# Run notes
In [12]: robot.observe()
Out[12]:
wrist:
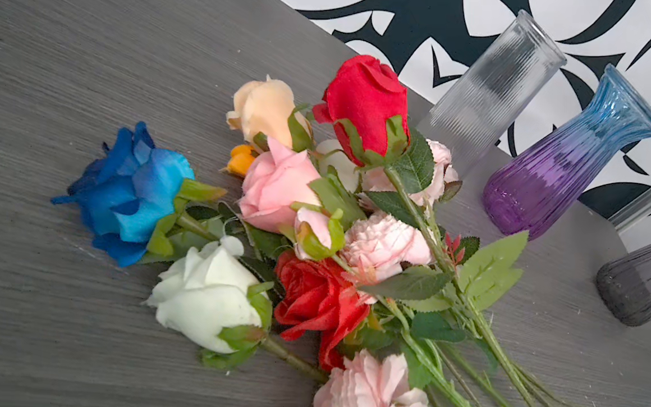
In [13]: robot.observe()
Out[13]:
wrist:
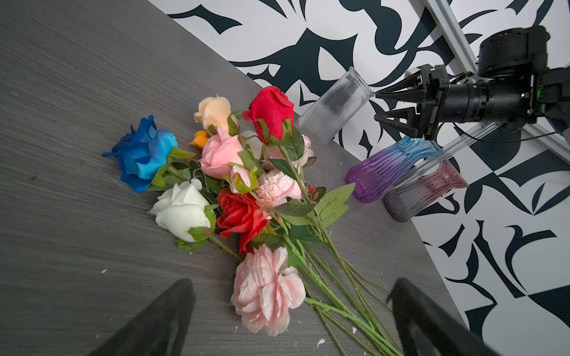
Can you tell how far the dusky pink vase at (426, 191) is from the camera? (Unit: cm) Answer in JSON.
{"value_cm": 62.3}
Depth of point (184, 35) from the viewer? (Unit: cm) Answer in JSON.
{"value_cm": 46.2}
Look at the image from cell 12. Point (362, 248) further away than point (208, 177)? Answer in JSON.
{"value": false}
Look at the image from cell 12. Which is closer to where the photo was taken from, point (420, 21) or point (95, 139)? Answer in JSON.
{"value": "point (95, 139)"}
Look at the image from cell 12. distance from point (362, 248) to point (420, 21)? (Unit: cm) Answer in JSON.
{"value_cm": 46.6}
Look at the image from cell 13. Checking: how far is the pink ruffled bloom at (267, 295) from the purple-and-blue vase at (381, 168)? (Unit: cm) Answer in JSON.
{"value_cm": 44.3}
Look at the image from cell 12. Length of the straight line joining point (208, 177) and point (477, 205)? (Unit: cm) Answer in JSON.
{"value_cm": 34.4}
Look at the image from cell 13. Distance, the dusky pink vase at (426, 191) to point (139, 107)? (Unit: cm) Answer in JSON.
{"value_cm": 72.1}
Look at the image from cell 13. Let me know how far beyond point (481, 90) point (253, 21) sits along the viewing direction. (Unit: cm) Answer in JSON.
{"value_cm": 19.9}
